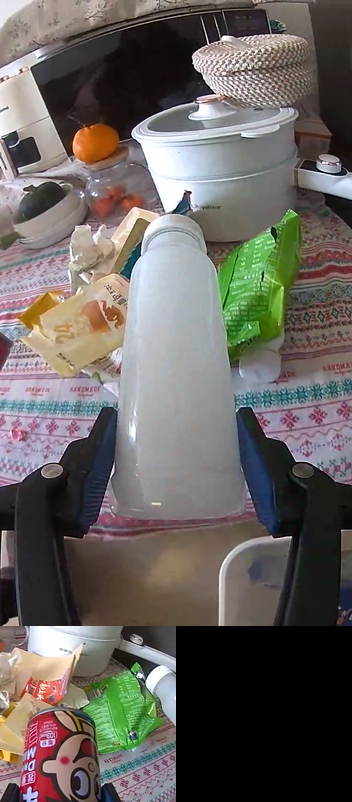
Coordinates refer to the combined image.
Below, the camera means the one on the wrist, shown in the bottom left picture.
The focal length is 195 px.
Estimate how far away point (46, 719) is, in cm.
11.9
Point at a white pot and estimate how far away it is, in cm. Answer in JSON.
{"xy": [74, 628], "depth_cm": 33.2}
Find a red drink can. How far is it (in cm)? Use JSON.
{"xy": [61, 774], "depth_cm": 9.9}
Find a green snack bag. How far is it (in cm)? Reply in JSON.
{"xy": [118, 717], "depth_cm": 31.3}
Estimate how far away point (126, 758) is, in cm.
33.3
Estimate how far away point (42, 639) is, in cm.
37.9
